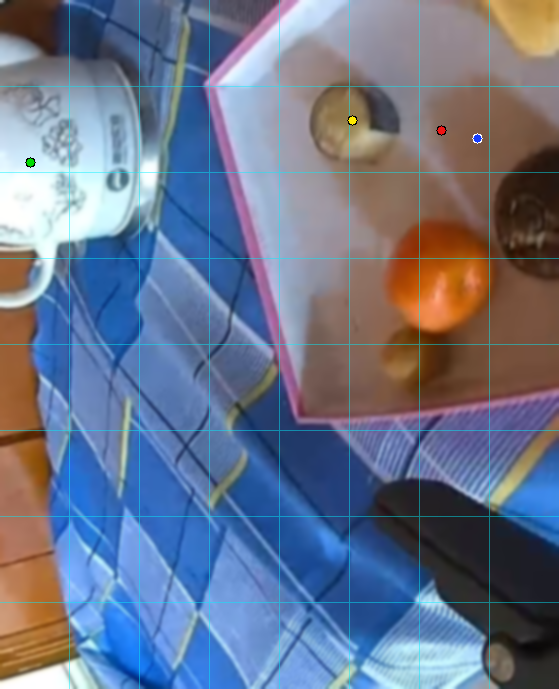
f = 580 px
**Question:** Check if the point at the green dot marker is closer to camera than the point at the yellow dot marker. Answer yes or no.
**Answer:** no

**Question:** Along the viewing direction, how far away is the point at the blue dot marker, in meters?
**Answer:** 0.212

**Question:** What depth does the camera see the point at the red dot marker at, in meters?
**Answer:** 0.223

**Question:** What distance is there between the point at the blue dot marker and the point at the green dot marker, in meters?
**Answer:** 0.293

